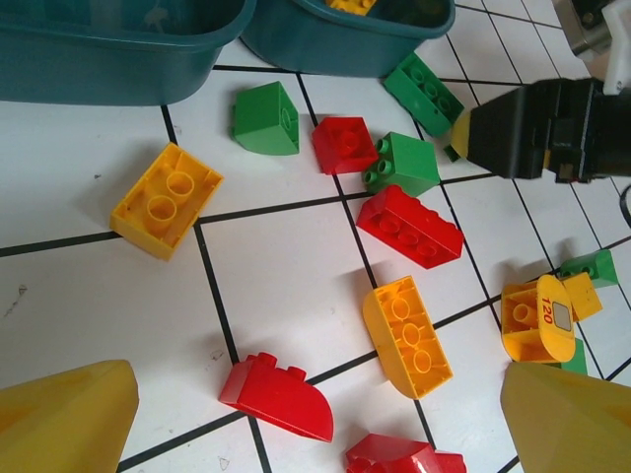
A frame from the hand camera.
From the camera's view, to sweep the yellow lego located at (163,206) away from the gripper, do you sweep to the left? -> yes
To drag the yellow lego located at (163,206) away from the centre of the photo, which way should it be pulled, right or left? -> left
